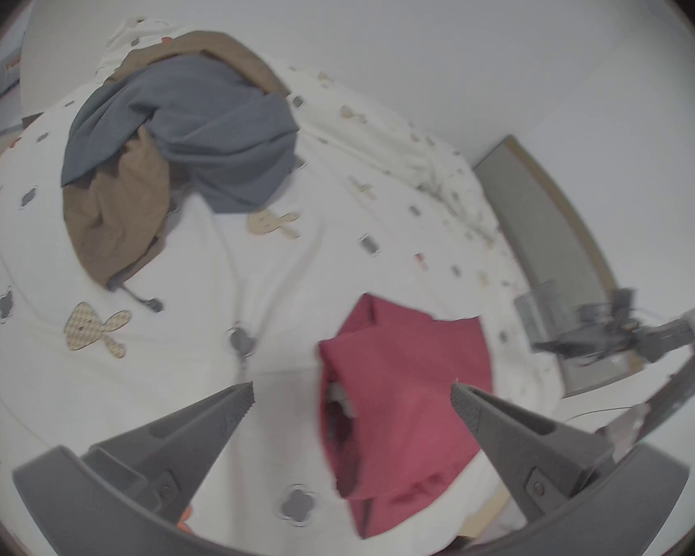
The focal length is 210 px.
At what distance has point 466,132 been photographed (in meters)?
0.99

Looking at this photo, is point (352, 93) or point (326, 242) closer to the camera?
point (326, 242)

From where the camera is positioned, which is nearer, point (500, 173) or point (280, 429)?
point (280, 429)

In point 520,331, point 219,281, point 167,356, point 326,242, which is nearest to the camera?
point 167,356

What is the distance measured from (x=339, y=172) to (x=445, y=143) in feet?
3.15

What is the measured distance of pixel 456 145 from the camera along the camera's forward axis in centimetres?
106.3

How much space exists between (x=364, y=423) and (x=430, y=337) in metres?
0.13

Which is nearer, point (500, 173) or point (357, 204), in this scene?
point (357, 204)

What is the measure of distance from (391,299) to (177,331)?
292 millimetres

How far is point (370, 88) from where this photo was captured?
0.75m

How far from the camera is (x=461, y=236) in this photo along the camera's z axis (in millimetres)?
637

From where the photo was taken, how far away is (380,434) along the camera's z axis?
16.0cm

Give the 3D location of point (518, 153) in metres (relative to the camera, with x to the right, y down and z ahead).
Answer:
(1.047, -0.770, 0.964)

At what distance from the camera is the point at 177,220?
21.9cm

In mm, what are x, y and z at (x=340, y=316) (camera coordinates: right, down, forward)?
(-9, 51, 278)

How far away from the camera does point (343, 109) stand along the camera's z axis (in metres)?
0.50

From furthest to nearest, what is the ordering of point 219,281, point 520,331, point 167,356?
point 520,331 > point 219,281 > point 167,356

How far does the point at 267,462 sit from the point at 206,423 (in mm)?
168

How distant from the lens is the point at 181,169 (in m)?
0.21

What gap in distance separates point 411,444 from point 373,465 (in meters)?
0.04

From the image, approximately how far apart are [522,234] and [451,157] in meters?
0.57

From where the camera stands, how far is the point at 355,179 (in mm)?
471

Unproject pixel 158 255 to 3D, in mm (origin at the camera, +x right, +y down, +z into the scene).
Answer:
(-213, -27, 190)
